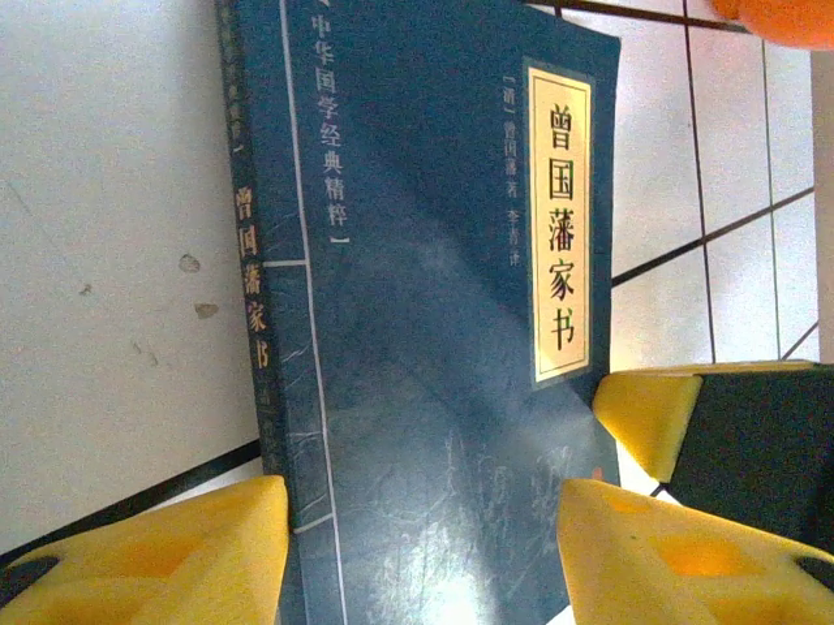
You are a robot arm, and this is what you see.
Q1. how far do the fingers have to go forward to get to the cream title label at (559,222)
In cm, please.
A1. about 8.5 cm

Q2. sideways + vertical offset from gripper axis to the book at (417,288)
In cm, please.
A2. left: 0.1 cm and up: 2.4 cm

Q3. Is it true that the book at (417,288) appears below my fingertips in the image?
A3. no

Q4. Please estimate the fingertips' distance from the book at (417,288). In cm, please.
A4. about 4.9 cm

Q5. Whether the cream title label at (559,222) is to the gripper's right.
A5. yes

